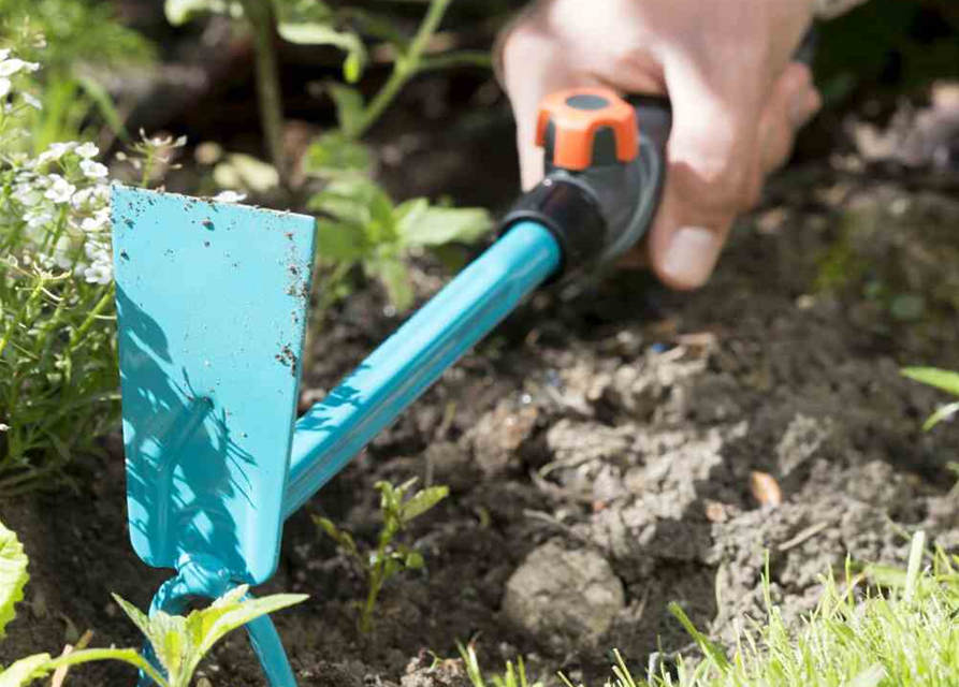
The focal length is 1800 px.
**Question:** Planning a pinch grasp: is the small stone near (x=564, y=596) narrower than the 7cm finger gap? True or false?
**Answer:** true

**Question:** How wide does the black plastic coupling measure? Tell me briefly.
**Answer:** Roughly 3.3cm.

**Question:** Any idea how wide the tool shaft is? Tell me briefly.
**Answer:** Just about 1.8cm.

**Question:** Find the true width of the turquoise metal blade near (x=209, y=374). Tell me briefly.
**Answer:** Around 4.7cm, I'd say.

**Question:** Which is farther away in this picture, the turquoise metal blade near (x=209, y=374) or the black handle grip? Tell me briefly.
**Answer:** The black handle grip, I'd say.

